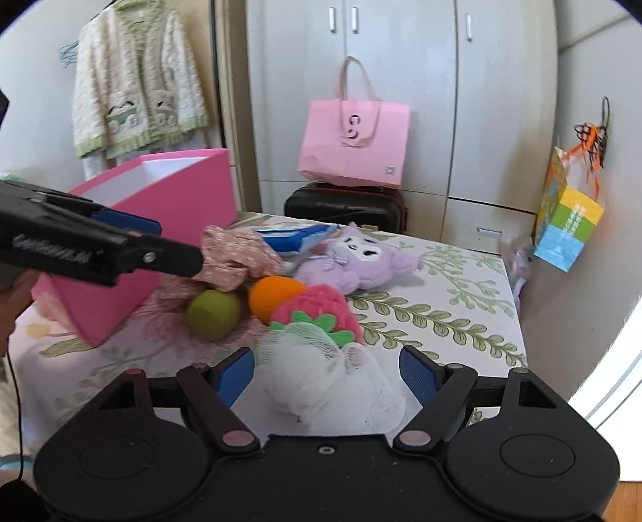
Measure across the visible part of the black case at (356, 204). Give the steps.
Actual span ≈ 35.2 cm
Endpoints: (292, 195), (406, 212)
Span in the image = sqrt((406 - 292)^2 + (212 - 195)^2) = 115 px
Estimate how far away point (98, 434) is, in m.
0.046
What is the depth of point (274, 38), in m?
0.753
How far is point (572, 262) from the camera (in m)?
0.506
